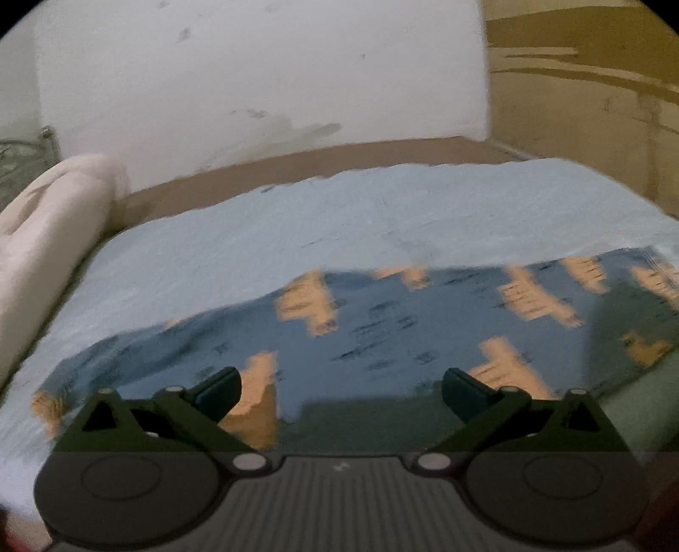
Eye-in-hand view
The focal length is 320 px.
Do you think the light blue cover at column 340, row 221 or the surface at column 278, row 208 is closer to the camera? light blue cover at column 340, row 221
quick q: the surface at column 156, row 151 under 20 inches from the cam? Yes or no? no
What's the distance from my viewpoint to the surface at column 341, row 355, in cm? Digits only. 20.4
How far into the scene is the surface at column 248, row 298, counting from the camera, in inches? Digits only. 11.7
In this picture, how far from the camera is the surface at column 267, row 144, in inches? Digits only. 48.6
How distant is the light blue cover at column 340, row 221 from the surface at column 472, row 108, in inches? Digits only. 49.1
